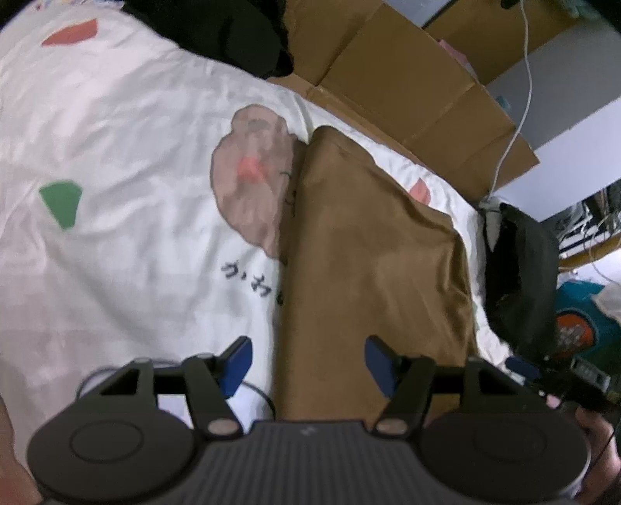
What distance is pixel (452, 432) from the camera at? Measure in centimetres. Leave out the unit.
5.3
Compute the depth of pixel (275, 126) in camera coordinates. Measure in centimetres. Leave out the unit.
33.7
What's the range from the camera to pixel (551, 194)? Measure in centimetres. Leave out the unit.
50.2
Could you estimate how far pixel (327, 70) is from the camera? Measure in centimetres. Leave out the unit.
44.0
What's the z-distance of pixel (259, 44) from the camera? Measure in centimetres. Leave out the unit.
34.5
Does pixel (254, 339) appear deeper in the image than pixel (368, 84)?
no
